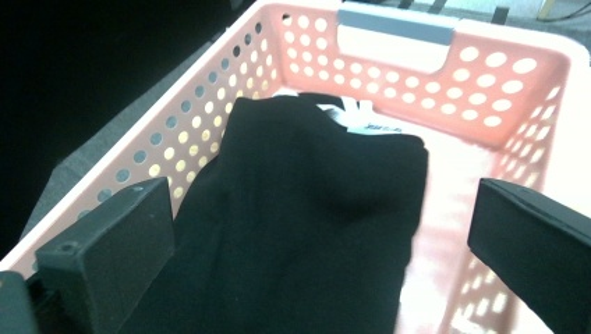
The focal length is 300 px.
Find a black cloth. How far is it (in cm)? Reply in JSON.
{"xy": [296, 223], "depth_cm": 18.8}
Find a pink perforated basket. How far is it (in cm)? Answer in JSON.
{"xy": [494, 102], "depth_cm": 20.1}
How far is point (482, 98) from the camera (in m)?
0.204
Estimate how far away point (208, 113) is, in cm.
22.3
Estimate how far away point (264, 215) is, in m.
0.186
